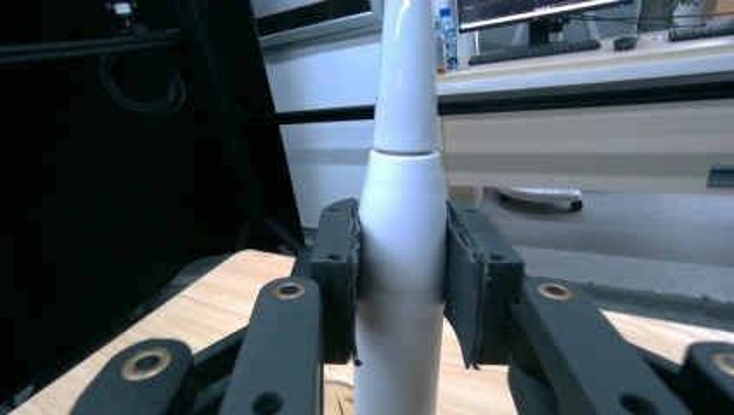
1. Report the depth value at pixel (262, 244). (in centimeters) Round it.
158 centimeters
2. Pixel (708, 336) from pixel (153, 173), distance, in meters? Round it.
1.42 meters
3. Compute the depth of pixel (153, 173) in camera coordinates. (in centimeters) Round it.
128 centimeters
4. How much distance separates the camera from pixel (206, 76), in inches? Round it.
51 inches
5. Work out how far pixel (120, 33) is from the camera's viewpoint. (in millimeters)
1176 millimeters
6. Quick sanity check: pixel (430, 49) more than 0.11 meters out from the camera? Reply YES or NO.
NO
